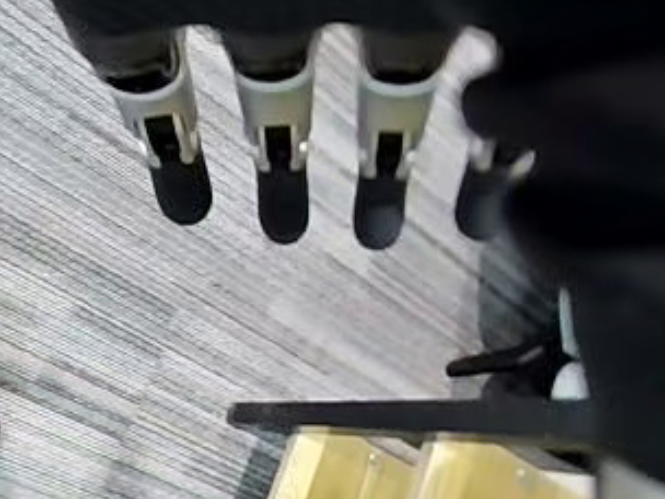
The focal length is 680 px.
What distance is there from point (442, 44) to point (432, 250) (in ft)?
2.500

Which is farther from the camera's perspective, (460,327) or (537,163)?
(460,327)

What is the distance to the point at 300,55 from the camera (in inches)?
5.53

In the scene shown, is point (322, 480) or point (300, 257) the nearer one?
point (322, 480)

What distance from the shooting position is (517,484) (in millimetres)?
480

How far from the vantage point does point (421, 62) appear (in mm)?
130

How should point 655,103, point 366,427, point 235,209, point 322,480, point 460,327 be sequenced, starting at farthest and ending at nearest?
point 460,327
point 235,209
point 322,480
point 366,427
point 655,103

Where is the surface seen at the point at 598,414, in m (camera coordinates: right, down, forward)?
(0.026, 0.016, 0.064)

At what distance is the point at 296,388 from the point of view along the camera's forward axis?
736 millimetres

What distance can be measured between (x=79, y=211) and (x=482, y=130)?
0.631 meters

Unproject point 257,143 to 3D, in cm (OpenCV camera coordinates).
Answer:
(-1.8, -2.5, 16.9)

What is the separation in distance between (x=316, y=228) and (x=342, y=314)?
0.102 meters

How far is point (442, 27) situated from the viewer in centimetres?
9.4

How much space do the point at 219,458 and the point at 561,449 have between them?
0.412 metres

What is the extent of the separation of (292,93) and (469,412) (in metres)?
0.308

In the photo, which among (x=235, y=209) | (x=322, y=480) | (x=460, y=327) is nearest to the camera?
(x=322, y=480)

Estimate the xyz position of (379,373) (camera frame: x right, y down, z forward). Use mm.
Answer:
(56, 149, 799)

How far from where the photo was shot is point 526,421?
375 mm

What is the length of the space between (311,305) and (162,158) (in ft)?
1.962

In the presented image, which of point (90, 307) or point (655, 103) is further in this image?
point (90, 307)

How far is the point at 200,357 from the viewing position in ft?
2.250

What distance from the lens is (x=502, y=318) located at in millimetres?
921

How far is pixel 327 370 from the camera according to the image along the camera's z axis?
760 mm
